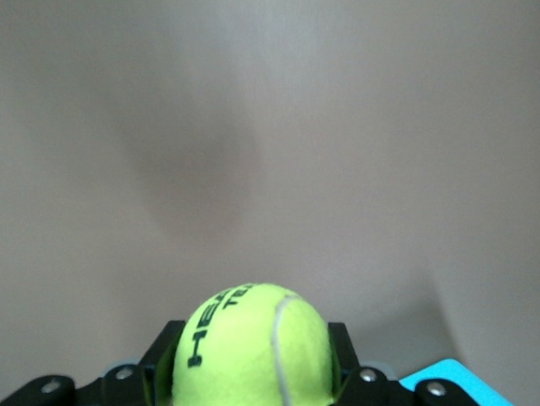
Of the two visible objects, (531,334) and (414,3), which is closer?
(414,3)

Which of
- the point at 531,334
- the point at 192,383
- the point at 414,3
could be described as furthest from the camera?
the point at 531,334

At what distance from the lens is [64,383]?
0.360ft

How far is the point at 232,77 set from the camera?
0.794 ft

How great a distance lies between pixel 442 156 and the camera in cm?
25.6

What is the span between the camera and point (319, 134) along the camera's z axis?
0.818 feet

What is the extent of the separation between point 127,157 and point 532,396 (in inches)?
14.35

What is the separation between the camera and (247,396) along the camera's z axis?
0.367ft

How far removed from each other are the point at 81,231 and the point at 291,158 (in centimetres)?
15.1

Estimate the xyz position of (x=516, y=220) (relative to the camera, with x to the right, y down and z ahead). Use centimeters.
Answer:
(18.6, 1.3, 26.5)

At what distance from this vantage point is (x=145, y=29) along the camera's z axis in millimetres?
235

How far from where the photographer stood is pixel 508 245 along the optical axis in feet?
0.875

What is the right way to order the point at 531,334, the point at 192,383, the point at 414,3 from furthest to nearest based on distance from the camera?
1. the point at 531,334
2. the point at 414,3
3. the point at 192,383

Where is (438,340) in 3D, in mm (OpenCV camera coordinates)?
(131, 106, 273)

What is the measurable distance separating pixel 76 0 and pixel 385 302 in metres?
0.292

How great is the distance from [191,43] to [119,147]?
0.273ft

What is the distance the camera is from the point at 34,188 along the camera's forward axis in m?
0.243

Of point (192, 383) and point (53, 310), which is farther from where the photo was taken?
point (53, 310)

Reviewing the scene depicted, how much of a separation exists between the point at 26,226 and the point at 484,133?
32.5cm

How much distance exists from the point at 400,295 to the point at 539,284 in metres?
0.113

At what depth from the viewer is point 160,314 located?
0.847ft

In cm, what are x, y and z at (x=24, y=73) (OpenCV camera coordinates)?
(-15.5, -8.2, 23.4)
